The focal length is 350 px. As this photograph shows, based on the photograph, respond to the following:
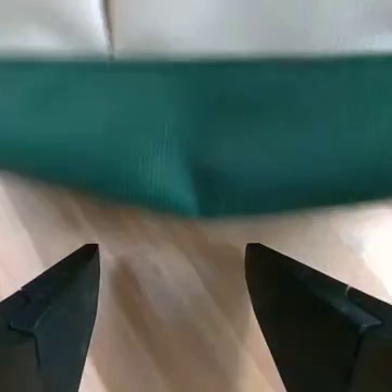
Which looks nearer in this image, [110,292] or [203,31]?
[110,292]

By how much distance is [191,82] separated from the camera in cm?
12.2

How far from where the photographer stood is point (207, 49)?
13.6 cm

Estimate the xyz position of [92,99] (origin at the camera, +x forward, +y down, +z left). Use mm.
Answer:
(120, -34, 36)

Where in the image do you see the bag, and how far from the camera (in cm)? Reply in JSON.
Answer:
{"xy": [150, 130], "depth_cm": 11.8}

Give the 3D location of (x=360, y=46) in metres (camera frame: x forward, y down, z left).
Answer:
(0.131, -0.052, -0.056)

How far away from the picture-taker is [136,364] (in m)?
0.112

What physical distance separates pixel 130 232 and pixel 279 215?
0.163 feet

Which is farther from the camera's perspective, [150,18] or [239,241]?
[150,18]

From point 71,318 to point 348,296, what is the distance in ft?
0.188

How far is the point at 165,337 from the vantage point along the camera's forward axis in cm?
11.4

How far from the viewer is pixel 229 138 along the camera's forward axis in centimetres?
11.7

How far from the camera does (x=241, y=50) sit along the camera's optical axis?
0.440ft

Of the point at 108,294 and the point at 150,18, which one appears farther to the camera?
the point at 150,18

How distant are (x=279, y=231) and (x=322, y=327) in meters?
0.048

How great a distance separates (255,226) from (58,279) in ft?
0.220

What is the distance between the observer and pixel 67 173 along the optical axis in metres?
0.120

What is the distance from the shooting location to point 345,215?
0.386 feet
